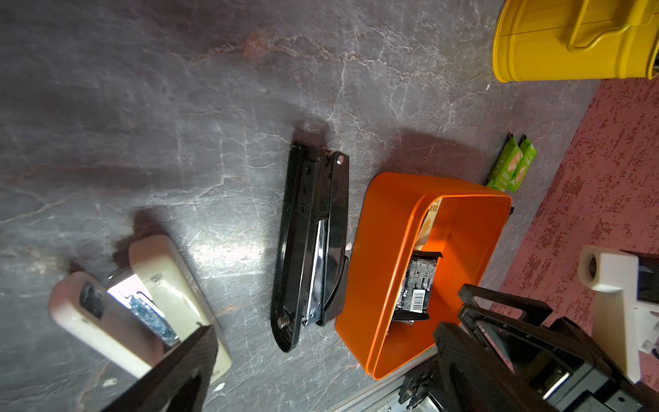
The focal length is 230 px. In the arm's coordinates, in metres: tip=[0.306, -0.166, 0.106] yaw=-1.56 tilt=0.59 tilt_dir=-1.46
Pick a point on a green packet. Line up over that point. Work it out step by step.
Green packet: at (527, 148)
Where the gripper would land: (254, 232)
Gap right in the image ≈ 0.429 m
Gap up in the image ≈ 0.014 m
Image right, in the arm's axes = (cos(yaw), sin(yaw)) = (cos(-1.56), sin(-1.56)) = (0.011, -1.000)
Image up, in the arm's axes = (-sin(yaw), cos(yaw)) = (1.000, 0.011)
Move = gap right × image right + gap up × image up = 0.429 × (0.011, -1.000) + 0.014 × (1.000, 0.011) = (0.019, -0.429) m
New position = tip + move = (0.306, -0.166) + (0.019, -0.429) = (0.325, -0.595) m
Length of the move = √(0.019² + (-0.429)²) = 0.429 m
Lined up before moving (within 0.02 m)? 0.429 ≥ 0.02, so no
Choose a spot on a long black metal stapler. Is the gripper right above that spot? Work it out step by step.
Long black metal stapler: at (319, 205)
Where the gripper would land: (254, 232)
Gap right in the image ≈ 0.035 m
Gap up in the image ≈ 0.024 m
Image right, in the arm's axes = (cos(yaw), sin(yaw)) = (cos(-1.56), sin(-1.56)) = (0.011, -1.000)
Image up, in the arm's axes = (-sin(yaw), cos(yaw)) = (1.000, 0.011)
Move = gap right × image right + gap up × image up = 0.035 × (0.011, -1.000) + 0.024 × (1.000, 0.011) = (0.024, -0.035) m
New position = tip + move = (0.306, -0.166) + (0.024, -0.035) = (0.330, -0.201) m
Length of the move = √(0.024² + (-0.035)²) = 0.042 m
Lined up (within 0.02 m)? 0.042 ≥ 0.02, so no
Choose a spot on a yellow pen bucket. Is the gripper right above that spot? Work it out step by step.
Yellow pen bucket: at (557, 39)
Where the gripper would land: (254, 232)
Gap right in the image ≈ 0.269 m
Gap up in the image ≈ 0.128 m
Image right, in the arm's axes = (cos(yaw), sin(yaw)) = (cos(-1.56), sin(-1.56)) = (0.011, -1.000)
Image up, in the arm's axes = (-sin(yaw), cos(yaw)) = (1.000, 0.011)
Move = gap right × image right + gap up × image up = 0.269 × (0.011, -1.000) + 0.128 × (1.000, 0.011) = (0.131, -0.268) m
New position = tip + move = (0.306, -0.166) + (0.131, -0.268) = (0.437, -0.434) m
Length of the move = √(0.131² + (-0.268)²) = 0.298 m
Lined up (within 0.02 m)? 0.298 ≥ 0.02, so no
